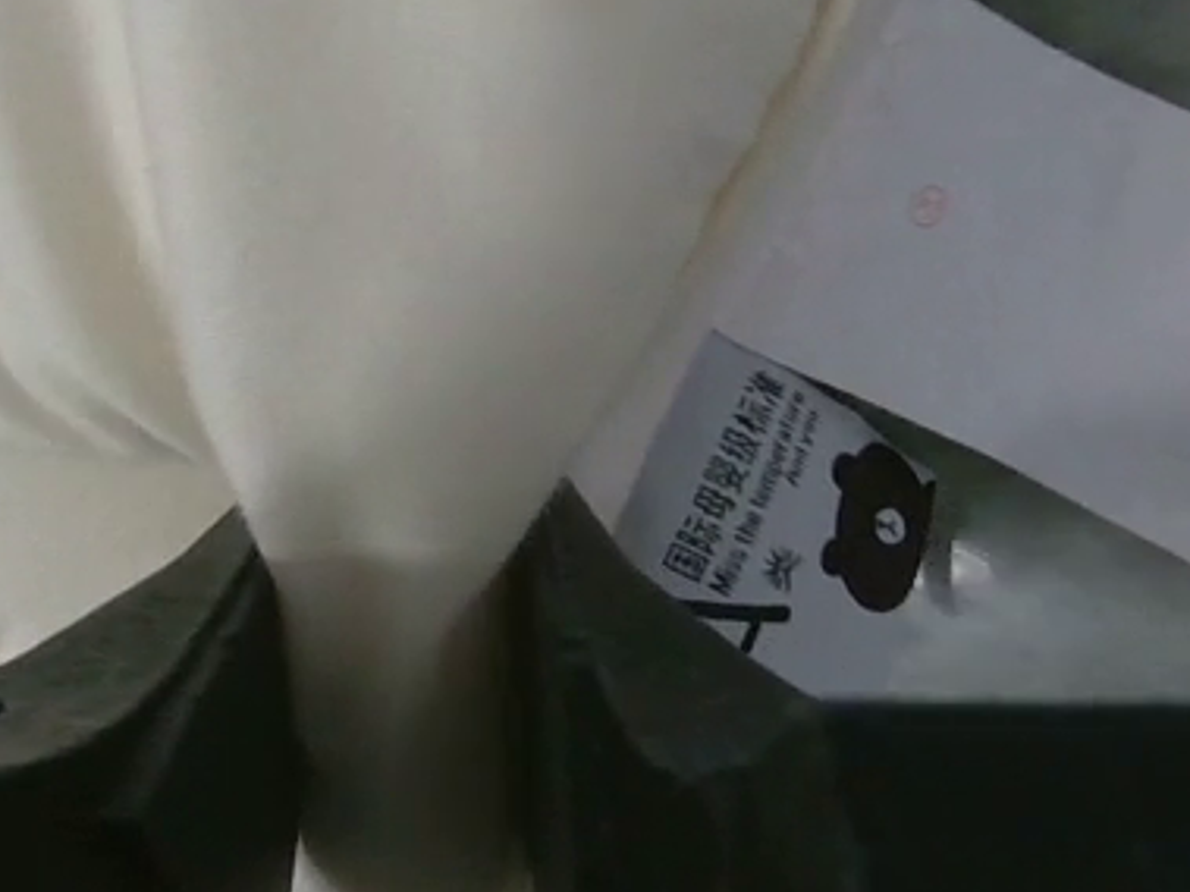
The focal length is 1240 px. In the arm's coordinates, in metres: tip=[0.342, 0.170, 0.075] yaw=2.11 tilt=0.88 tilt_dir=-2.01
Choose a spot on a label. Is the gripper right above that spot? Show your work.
Label: pixel (1022, 293)
Going straight down, the gripper lands at: (653, 389)
Offset right in the image ≈ 0.054 m
Offset up in the image ≈ 0.020 m
Image right, in the arm's axes = (cos(yaw), sin(yaw)) = (cos(2.11), sin(2.11)) = (-0.513, 0.858)
Image up, in the arm's axes = (-sin(yaw), cos(yaw)) = (-0.858, -0.513)
Move = offset right * image right + offset up * image up = 0.054 * (-0.513, 0.858) + 0.020 * (-0.858, -0.513) = (-0.045, 0.036) m
New position = tip + move = (0.342, 0.170) + (-0.045, 0.036) = (0.297, 0.206) m
Distance to move = sqrt((-0.045)^2 + 0.036^2) = 0.058 m
Lined up (within 0.02 m)? 0.058 >= 0.02, so no
